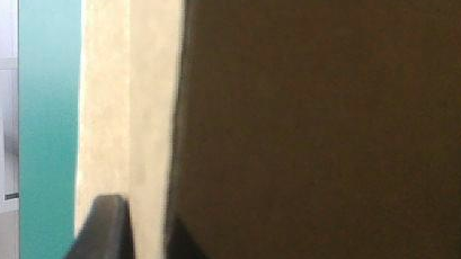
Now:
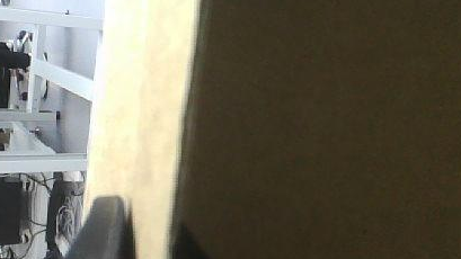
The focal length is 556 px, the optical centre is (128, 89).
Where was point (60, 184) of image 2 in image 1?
out of view
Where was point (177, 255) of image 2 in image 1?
on the gripper
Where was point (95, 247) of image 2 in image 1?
on the gripper
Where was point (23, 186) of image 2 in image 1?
out of view
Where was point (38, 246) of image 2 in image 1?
out of view
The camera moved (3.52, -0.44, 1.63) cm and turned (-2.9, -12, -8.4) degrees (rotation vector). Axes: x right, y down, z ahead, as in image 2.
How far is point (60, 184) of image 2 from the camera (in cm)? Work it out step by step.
Match in image 1: out of view, so can't triangulate
Depth by eye ≈ 369.5 cm
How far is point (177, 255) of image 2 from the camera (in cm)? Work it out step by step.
Match in image 1: it moves with the camera, so can't triangulate
Depth by eye ≈ 8.8 cm
